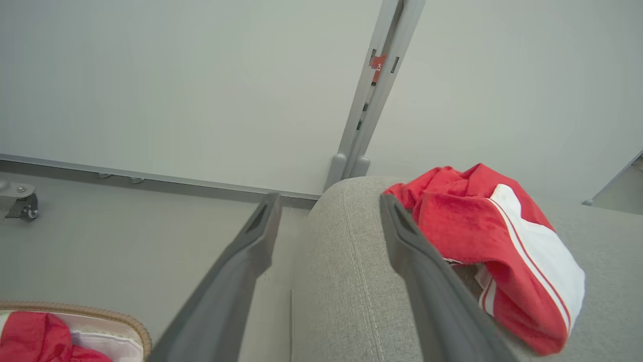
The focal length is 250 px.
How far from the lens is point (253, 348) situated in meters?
0.463

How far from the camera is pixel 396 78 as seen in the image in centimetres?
57.2

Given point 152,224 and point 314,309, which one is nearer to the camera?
point 314,309

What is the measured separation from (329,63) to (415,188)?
1.184ft

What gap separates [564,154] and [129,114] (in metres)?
1.218

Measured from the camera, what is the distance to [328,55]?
1.740 ft

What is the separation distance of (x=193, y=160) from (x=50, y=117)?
1.078ft

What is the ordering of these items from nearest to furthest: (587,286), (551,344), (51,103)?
(551,344)
(587,286)
(51,103)

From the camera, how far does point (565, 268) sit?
22.5 cm

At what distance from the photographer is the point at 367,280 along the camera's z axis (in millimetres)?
263

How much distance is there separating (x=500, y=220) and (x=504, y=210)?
30 mm

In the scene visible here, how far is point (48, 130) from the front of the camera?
56.2 centimetres

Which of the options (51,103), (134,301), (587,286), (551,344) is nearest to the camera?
(551,344)

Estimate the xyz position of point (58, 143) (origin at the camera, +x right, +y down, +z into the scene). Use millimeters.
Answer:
(-655, -91, 583)

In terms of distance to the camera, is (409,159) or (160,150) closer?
(160,150)

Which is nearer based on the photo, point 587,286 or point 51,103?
point 587,286

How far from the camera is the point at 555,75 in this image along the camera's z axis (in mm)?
587

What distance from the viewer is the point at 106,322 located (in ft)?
1.080

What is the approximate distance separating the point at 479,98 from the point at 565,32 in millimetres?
224

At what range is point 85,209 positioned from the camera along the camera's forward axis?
24.03 inches

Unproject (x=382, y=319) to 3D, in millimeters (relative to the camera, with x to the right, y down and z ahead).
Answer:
(58, 132, 230)

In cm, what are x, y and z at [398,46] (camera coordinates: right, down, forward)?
(16.9, -29.3, 53.4)

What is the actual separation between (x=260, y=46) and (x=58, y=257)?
629mm
